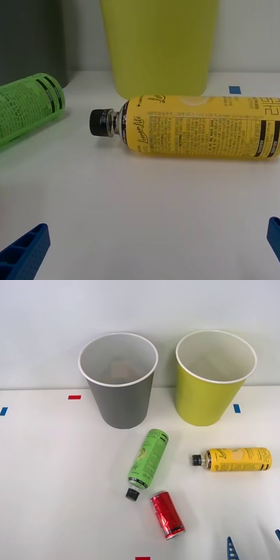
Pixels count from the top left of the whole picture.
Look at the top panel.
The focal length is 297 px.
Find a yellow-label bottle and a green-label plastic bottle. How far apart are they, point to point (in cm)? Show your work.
Yellow-label bottle: at (206, 126), depth ≈ 29.5 cm
Green-label plastic bottle: at (15, 111), depth ≈ 34.3 cm
Gap in the image plane ≈ 21.5 cm
Depth gap = 34.3 - 29.5 = 4.8 cm
Distance = √(gap in the image plane² + depth gap²) = √(21.5² + 4.8²) = 22.0 cm
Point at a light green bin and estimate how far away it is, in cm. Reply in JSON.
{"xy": [161, 7], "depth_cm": 38.3}
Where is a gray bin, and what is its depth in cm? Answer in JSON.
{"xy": [20, 7], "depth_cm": 42.3}
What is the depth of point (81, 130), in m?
0.39
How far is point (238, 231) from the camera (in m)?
0.24
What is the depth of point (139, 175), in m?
0.30
